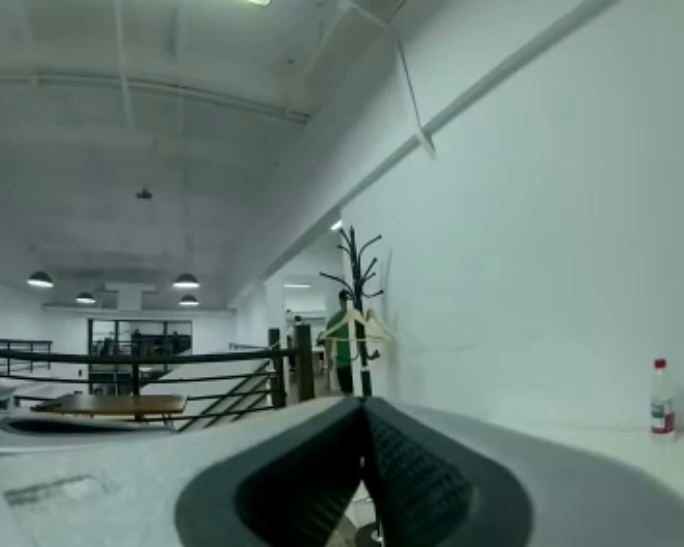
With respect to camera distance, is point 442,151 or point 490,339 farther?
point 442,151

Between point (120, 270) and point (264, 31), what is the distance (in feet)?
19.55

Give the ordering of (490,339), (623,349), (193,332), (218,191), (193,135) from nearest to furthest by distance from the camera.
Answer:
(623,349) → (490,339) → (193,135) → (218,191) → (193,332)

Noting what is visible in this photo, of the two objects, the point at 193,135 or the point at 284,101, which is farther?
the point at 193,135

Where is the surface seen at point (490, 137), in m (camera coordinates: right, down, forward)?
(0.663, -0.603, 1.116)

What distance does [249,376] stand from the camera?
3953 millimetres

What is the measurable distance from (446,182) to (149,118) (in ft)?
11.10

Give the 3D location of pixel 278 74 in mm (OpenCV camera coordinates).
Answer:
(-670, -1989, 2509)

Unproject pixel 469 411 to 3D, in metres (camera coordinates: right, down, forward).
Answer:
(0.563, 0.634, 1.190)

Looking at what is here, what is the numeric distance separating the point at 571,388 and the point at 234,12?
10.424 ft

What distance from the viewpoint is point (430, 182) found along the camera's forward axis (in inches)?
58.18

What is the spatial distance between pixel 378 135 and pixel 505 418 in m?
1.80

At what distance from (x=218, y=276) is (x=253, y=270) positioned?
4.423ft

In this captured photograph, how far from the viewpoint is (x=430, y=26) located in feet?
4.38

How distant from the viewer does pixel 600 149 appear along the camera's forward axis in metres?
0.70

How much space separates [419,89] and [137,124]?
3.26 meters

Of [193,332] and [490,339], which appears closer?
[490,339]

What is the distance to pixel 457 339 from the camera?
4.231ft

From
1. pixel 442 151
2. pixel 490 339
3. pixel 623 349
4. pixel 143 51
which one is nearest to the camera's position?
pixel 623 349

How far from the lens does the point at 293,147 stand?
142.63 inches

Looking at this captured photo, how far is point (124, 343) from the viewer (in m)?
5.39

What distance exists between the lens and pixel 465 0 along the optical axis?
1086 mm

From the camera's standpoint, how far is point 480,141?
45.79 inches
